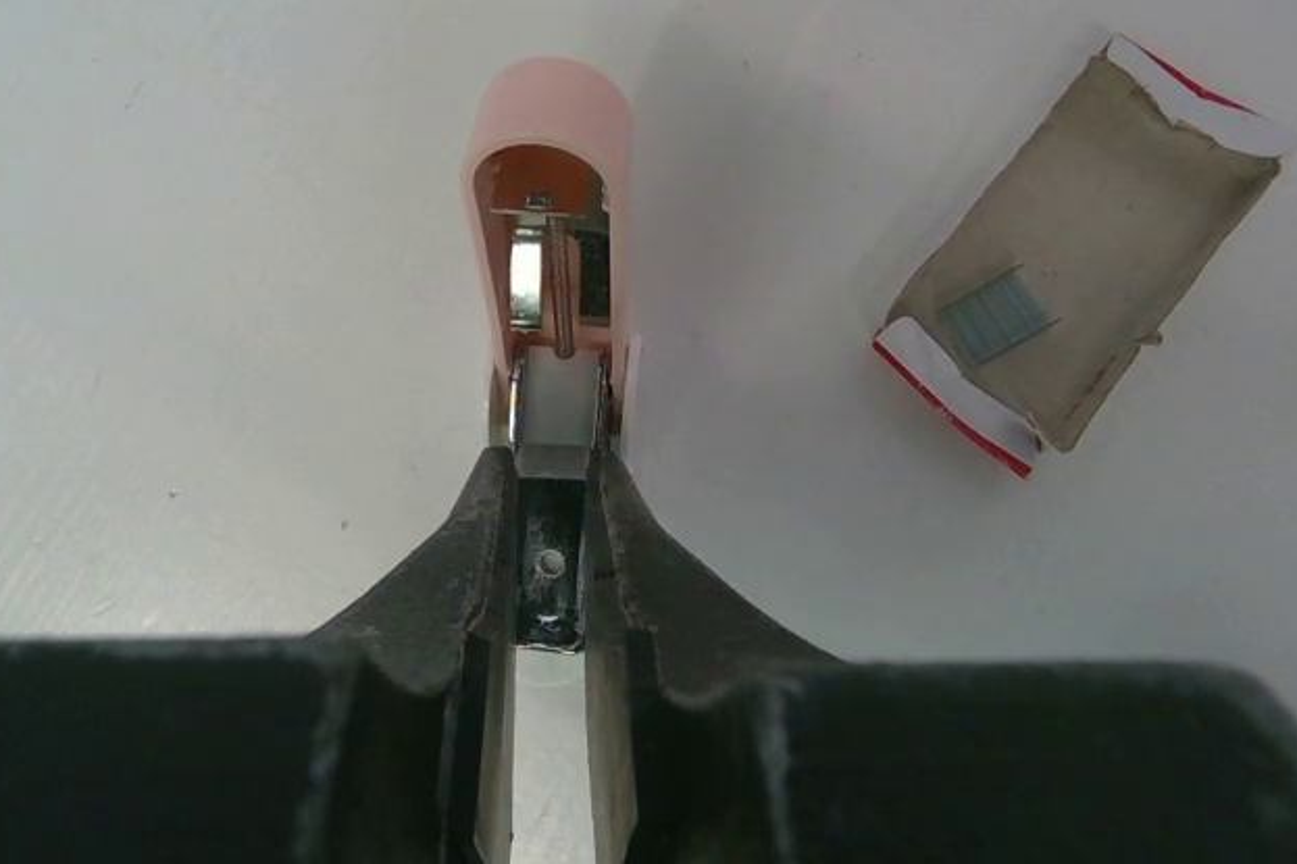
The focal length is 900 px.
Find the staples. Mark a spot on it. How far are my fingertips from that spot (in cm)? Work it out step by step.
Where the fingertips would meet: pixel (554, 468), depth ≈ 14.9 cm
Staples: pixel (1000, 313), depth ≈ 16.9 cm
Forward = object depth - fingertip depth = 16.9 - 14.9 = 2.0 cm
Right of the fingertips ≈ 8.4 cm
Down from the fingertips ≈ -2.7 cm
Distance = √(forward² + right² + down²) = √(2.0² + 8.4² + (-2.7)²) = 9.0 cm
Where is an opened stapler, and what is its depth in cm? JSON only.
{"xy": [554, 175], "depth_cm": 12.1}
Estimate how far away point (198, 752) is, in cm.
3.2
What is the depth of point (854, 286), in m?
0.176
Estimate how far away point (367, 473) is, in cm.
18.2
